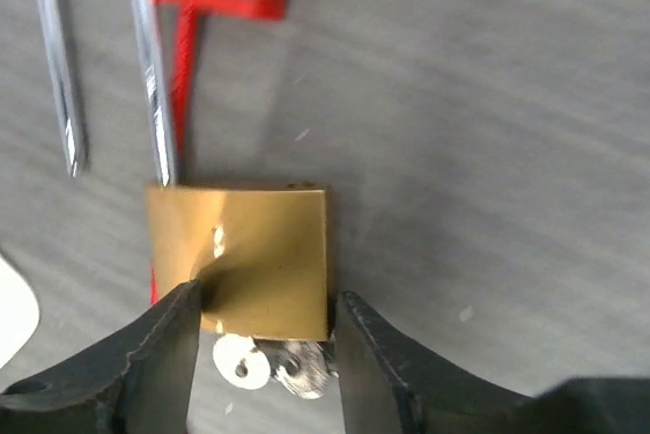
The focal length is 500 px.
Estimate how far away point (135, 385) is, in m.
0.08
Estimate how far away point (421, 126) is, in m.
0.14
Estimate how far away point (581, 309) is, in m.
0.13
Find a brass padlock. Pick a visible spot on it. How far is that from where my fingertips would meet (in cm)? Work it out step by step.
Where the fingertips would meet: at (266, 297), depth ~ 14.9 cm
Brass padlock: at (238, 238), depth ~ 14.2 cm
Ahead = object depth - fingertip depth = 14.2 - 14.9 = -0.7 cm
Right of the fingertips ~ -0.8 cm
Down from the fingertips ~ -1.7 cm
Total distance = sqrt(ahead**2 + right**2 + down**2) = sqrt((-0.7)**2 + (-0.8)**2 + (-1.7)**2) = 2.0 cm
